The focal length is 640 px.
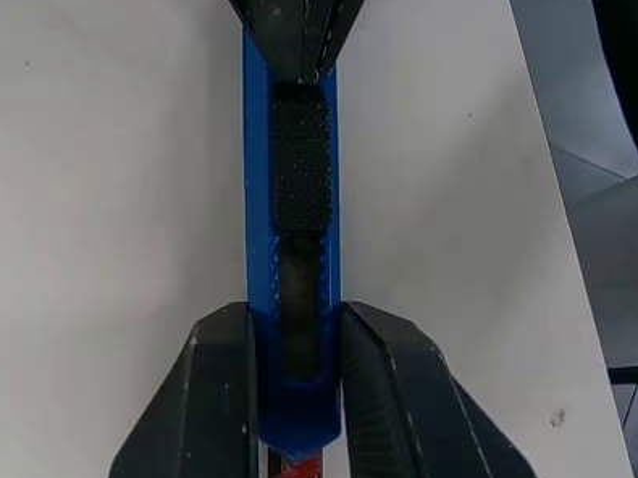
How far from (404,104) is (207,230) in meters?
0.04

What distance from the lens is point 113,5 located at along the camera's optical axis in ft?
0.36

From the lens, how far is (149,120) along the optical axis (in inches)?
4.12

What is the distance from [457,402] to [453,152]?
58 millimetres

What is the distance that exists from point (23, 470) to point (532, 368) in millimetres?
87

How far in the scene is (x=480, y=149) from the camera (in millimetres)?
119

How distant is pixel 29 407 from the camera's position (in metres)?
0.10

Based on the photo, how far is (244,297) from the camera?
9.9cm

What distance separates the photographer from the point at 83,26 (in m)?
0.11

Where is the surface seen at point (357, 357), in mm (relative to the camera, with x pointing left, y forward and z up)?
(-5, 86, -16)

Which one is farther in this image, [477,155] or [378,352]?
[477,155]

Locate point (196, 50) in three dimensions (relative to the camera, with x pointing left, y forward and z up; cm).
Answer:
(2.0, 10.6, 3.1)

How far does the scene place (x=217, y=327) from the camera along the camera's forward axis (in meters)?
0.09

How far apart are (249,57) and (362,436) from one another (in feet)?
0.20

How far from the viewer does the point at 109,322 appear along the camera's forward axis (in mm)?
99

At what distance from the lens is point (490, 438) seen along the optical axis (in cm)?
6.7

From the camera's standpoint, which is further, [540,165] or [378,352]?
[540,165]

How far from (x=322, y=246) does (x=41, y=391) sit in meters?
0.05

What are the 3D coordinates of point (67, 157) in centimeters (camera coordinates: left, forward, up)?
(4.2, 10.4, 1.4)

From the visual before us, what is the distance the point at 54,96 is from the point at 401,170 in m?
0.06
